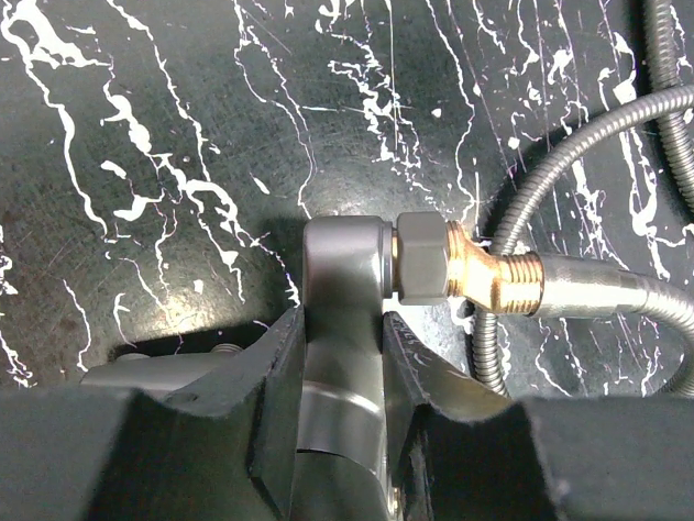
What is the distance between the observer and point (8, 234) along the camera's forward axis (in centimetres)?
19.6

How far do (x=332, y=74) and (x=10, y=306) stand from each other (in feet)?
0.628

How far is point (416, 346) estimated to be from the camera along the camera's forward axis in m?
0.108

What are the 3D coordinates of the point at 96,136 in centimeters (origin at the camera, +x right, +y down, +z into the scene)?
(-11.8, -5.8, 20.0)

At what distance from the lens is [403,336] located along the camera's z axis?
0.116 m

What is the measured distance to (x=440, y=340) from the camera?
0.243 meters

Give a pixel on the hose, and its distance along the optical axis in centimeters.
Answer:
[621,296], 13.9 centimeters

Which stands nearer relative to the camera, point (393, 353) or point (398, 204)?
point (393, 353)

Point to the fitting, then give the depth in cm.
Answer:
(344, 272), 12.9 cm

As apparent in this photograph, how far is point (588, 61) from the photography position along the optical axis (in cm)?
24.8

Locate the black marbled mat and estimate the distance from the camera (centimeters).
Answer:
[160,129], 20.6 centimeters

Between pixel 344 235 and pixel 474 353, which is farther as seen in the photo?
pixel 474 353

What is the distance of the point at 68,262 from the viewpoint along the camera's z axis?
20.2 cm

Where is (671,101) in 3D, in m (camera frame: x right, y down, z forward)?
(0.176, -0.086, 0.231)

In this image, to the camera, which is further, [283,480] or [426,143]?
[426,143]

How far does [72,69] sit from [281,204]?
113mm

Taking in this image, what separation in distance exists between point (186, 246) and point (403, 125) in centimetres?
12.9

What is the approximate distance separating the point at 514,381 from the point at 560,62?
18.9cm

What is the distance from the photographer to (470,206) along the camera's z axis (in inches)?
9.47

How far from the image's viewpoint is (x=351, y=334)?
13.7 cm
